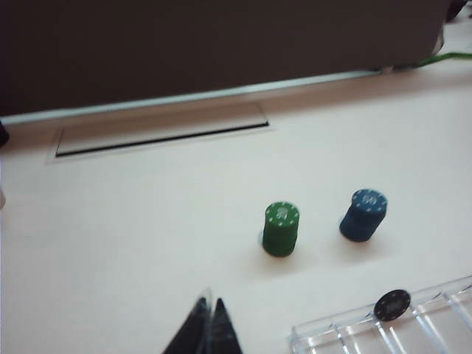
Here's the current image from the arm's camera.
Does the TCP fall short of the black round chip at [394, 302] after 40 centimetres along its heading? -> No
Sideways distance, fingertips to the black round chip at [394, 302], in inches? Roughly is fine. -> Right: 6 inches
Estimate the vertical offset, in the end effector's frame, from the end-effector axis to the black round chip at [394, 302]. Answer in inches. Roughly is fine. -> Down: 7 inches
